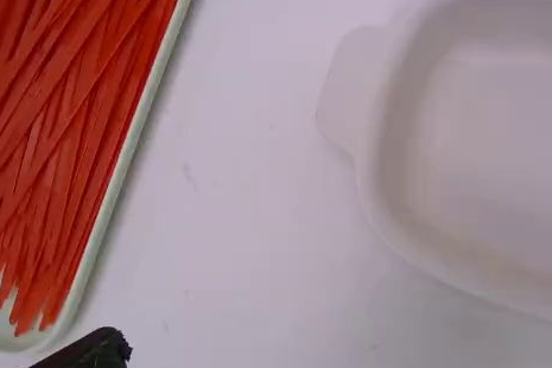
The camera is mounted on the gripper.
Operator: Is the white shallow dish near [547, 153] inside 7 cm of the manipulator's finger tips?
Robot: No.
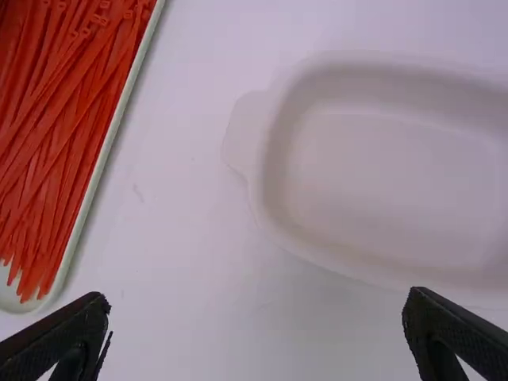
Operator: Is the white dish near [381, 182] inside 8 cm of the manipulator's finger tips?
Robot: No.
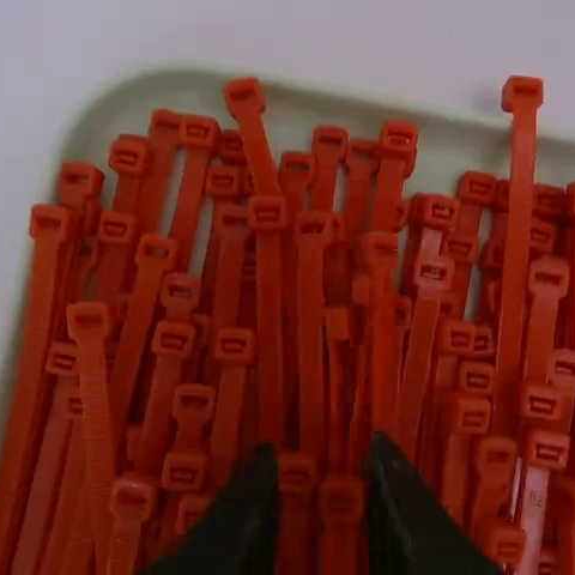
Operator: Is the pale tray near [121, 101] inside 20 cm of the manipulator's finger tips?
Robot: Yes.
